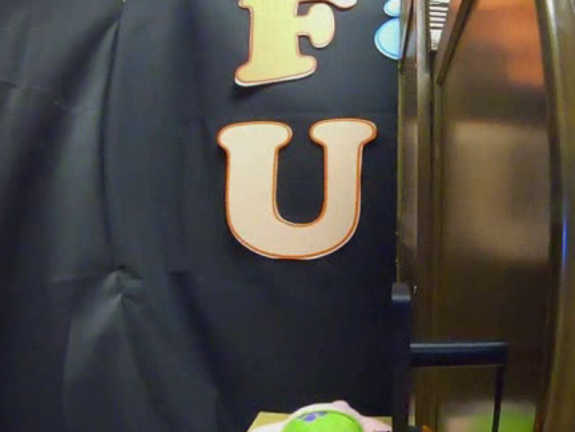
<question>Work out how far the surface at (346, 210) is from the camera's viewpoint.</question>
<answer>0.799 m</answer>
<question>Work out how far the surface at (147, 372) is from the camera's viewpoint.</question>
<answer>0.820 m</answer>
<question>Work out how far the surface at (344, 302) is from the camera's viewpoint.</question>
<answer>0.811 m</answer>
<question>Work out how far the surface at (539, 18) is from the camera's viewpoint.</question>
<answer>0.122 m</answer>
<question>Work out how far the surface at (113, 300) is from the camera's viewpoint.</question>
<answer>0.800 m</answer>
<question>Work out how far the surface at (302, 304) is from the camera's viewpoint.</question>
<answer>0.830 m</answer>
